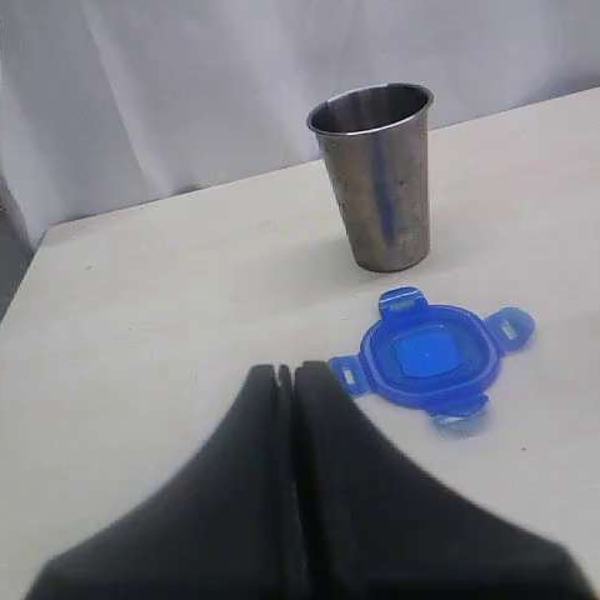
<question>If the items were numbered upward starting from the bottom of the picture, which of the cup or the blue lid gets the smaller number?</question>
<answer>the blue lid</answer>
<question>Relative to the gripper in the camera image, which side does the cup occupy, left or right?</question>
<answer>right</answer>
<question>Hit the blue lid sideways toward the nearest side edge of the frame. Which way is that, left or right?</question>
<answer>right</answer>
<question>If I push the blue lid from its left side, will it move away from the centre or toward the centre of the photo?</question>
<answer>away from the centre</answer>
